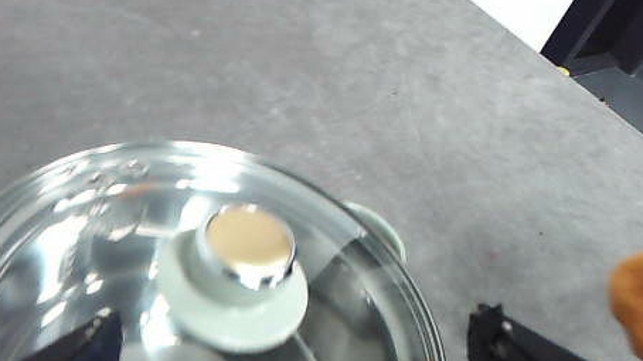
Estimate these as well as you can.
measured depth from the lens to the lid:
27cm
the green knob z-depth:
26cm
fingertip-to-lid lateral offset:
4cm left
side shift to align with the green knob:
2cm left
